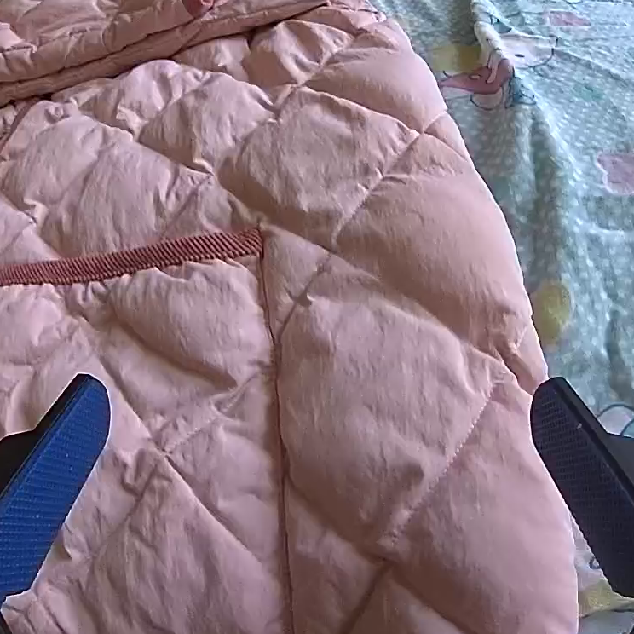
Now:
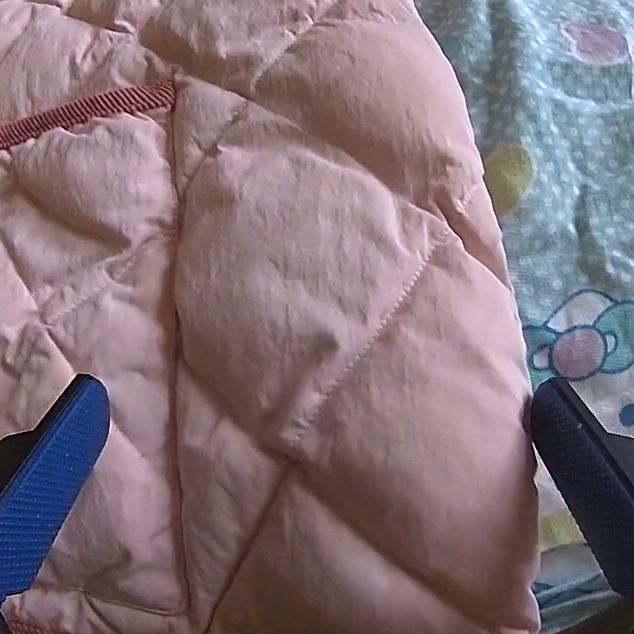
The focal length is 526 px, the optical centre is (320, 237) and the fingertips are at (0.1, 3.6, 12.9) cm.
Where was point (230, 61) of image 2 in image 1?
[312, 215]
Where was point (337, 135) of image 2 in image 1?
[411, 288]
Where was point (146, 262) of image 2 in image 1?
[251, 399]
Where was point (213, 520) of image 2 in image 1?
[322, 609]
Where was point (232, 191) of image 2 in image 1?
[326, 342]
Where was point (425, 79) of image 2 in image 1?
[483, 235]
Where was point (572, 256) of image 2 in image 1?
[604, 376]
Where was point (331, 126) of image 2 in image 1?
[405, 280]
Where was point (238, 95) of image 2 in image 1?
[320, 247]
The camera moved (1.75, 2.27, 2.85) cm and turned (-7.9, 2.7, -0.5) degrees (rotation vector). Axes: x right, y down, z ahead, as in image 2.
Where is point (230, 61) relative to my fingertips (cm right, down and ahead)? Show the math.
Match in image 1: (312, 215)
Lens distortion: too large to triangulate
Depth ≈ 16.5 cm
Right of the camera ≈ -3.0 cm
Down from the camera ≈ -5.8 cm
From the fingertips = (right, down, depth) − fingertips = (-3.0, -5.8, 16.5) − (0.1, 3.6, 12.9) = (-3.1, -9.4, 3.6) cm
Is that point where the fingertips would close? no
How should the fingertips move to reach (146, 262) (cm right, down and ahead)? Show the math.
Match in image 1: (251, 399)
Lens distortion: small
With the camera's turn undone = (251, 399) rotated by (7.9, -2.7, 0.5) degrees = (227, 323)
Shift in x = 227 − 146 = 81 px
Pixels from centre = 227 − 320 = -93 px
Depth = (focal length × move right − pixels from centre × move ahead) ÷ shift = (526 × 1.75 − (-93) × 2.85) ÷ 81 = (920.5 − (-265.05)) ÷ 81 = 1185.55 ÷ 81 = 14.6 cm
Right of the camera ≈ -5.0 cm
Down from the camera ≈ 0.7 cm
From the fingertips = (right, down, depth) − fingertips = (-5.0, 0.7, 14.6) − (0.1, 3.6, 12.9) = (-5.1, -2.9, 1.7) cm
Is that point where the fingertips would close? no
